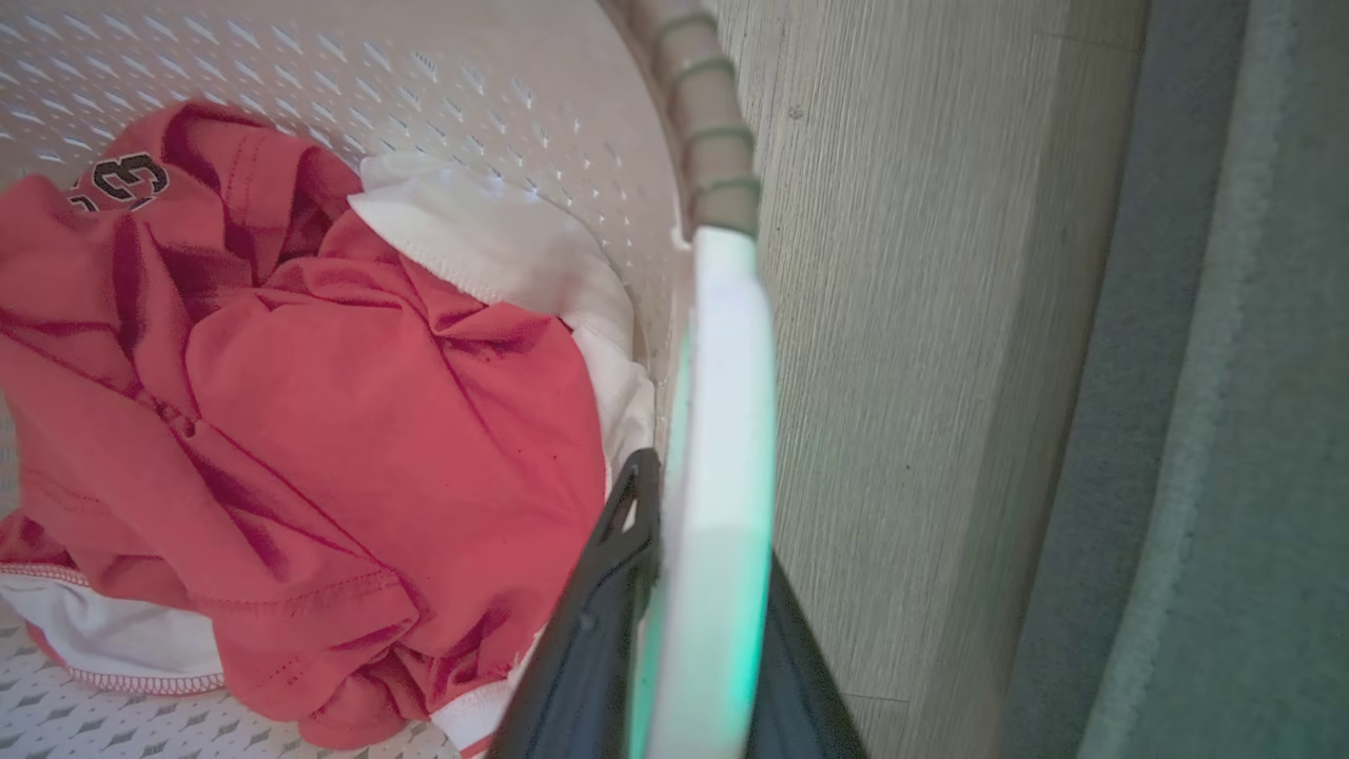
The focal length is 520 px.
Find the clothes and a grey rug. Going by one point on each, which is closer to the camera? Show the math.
Clothes: at (348, 422), depth: about 16.7 cm
Grey rug: at (1212, 422), depth: about 10.5 cm
Depths: 10.5 < 16.7
Answer: grey rug
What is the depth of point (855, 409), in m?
0.230
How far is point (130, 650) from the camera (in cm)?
16.7
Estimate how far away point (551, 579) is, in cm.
16.9
